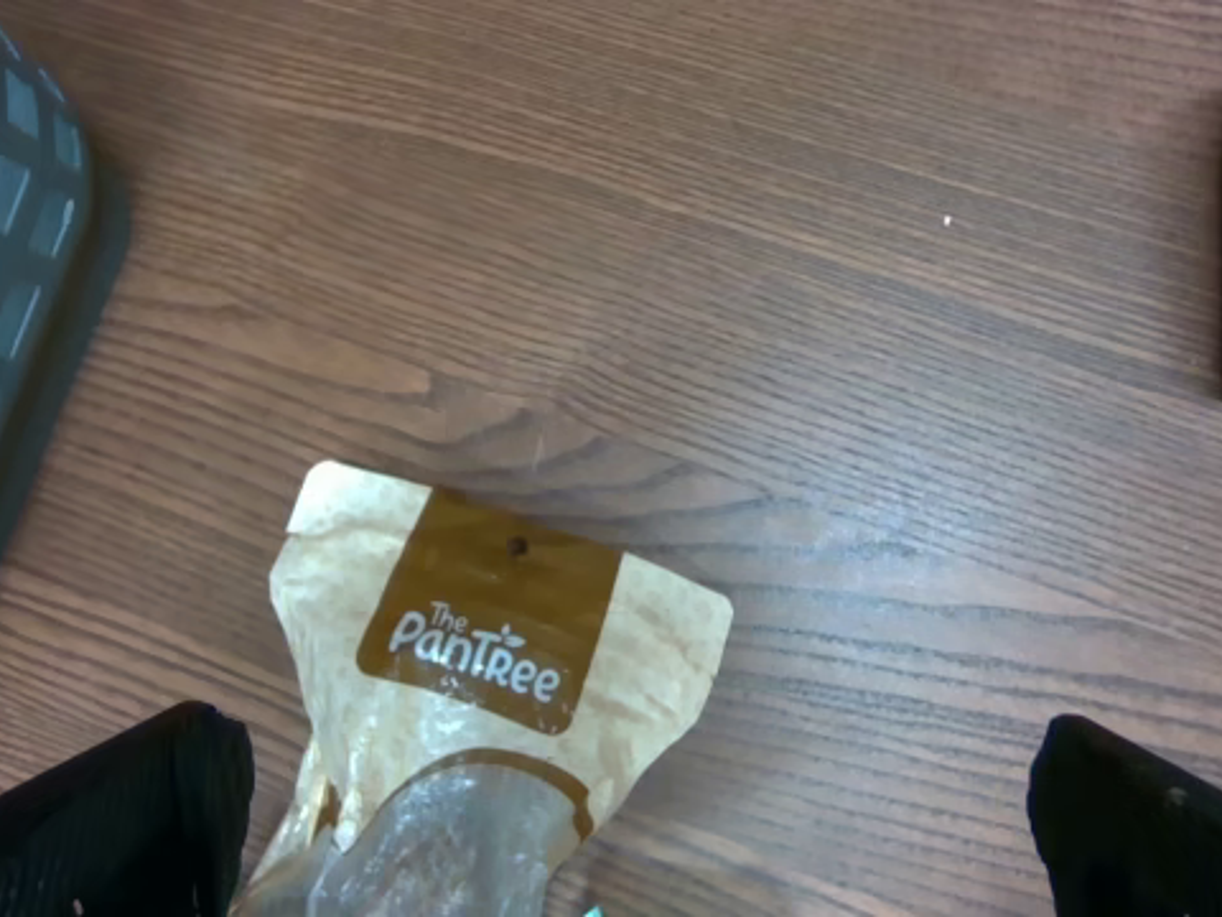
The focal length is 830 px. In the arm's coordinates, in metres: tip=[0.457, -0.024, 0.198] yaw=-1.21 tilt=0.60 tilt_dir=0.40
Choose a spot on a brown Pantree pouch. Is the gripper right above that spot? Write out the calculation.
Brown Pantree pouch: at (507, 650)
Where the gripper would land: (642, 643)
Error right in the picture: about -0.041 m
Error up in the picture: about -0.001 m
Picture right, in the arm's axes = (cos(yaw), sin(yaw)) = (cos(-1.21), sin(-1.21)) = (0.353, -0.936)
Picture up, in the arm's axes = (-sin(yaw), cos(yaw)) = (0.936, 0.353)
Move = error right * picture right + error up * picture up = -0.041 * (0.353, -0.936) + (-0.001) * (0.936, 0.353) = (-0.015, 0.038) m
Goal = tip + move = (0.457, -0.024) + (-0.015, 0.038) = (0.442, 0.014) m
Length of the move = sqrt((-0.015)^2 + 0.038^2) = 0.041 m
Lined up (within 0.02 m)? 0.041 >= 0.02, so no
